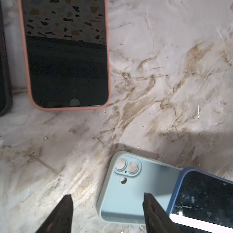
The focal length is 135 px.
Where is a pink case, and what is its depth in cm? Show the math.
Location: (67, 54)
Edge pixels: (26, 56), (108, 53)
Size in the image = √((108 - 26)² + (56 - 53)²) = 82 px
Physical size ≈ 7.1 cm
Depth = focal length · physical size / size in the image = 135 · 7.1 / 82 = 11.7 cm
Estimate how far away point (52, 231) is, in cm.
6.4
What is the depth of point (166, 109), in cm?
17.6
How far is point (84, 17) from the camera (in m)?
0.12
